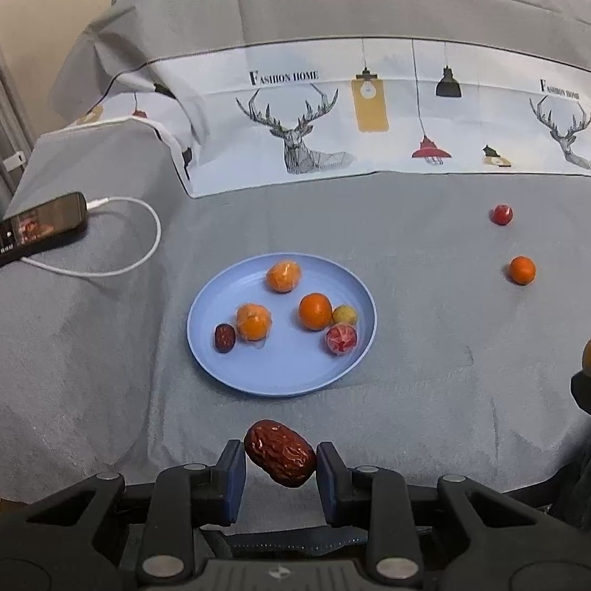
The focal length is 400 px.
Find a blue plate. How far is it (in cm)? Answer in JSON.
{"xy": [209, 350], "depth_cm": 41.9}
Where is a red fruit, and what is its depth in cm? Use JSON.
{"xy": [501, 215], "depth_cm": 51.5}
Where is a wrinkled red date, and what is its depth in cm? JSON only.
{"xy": [280, 453], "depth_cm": 13.8}
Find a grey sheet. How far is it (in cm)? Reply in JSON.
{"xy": [429, 340], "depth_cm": 41.4}
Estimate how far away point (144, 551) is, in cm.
6.3
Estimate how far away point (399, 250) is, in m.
0.51
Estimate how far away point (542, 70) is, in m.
0.56
